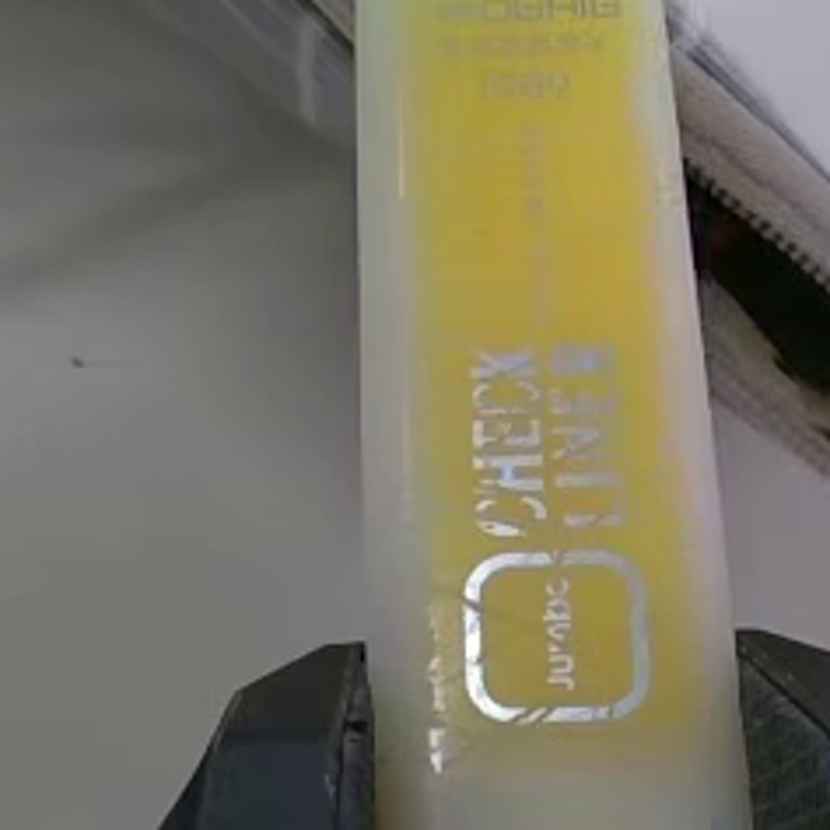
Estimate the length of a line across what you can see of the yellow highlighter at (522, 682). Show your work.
Real size ≈ 2.3 cm
Opposite edges: (371, 685), (732, 680)
Size in the image = √((732 − 371)² + (685 − 680)²) = 361 px
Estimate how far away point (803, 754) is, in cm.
7.8
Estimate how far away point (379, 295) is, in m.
0.101
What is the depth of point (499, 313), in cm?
9.8
